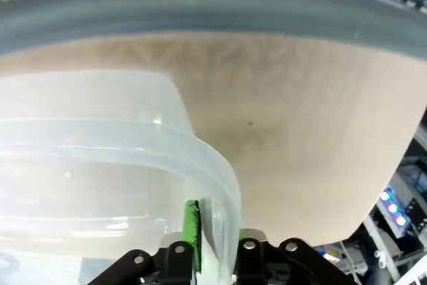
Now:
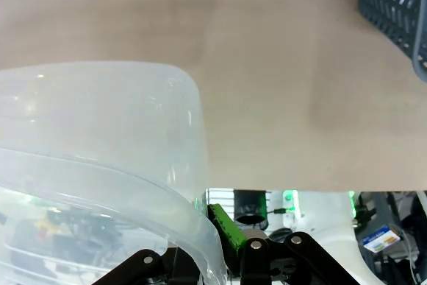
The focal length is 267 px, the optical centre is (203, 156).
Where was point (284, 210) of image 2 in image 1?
hidden
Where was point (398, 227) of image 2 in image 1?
[337, 248]
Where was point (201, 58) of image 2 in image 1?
out of view
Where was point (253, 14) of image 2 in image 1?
out of view
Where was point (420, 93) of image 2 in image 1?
[280, 97]
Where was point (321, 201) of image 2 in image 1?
hidden
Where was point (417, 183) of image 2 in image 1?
[317, 239]
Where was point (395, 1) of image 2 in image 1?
out of view
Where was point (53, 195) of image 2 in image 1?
moved
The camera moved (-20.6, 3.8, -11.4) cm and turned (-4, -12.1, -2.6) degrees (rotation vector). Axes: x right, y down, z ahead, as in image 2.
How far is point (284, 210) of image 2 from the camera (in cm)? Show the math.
Match in image 1: hidden, so can't triangulate
Estimated depth ≈ 59.4 cm
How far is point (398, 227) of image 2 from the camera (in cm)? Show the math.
Match in image 1: (337, 248)
Lens distortion: too large to triangulate
Estimated depth ≈ 130.9 cm
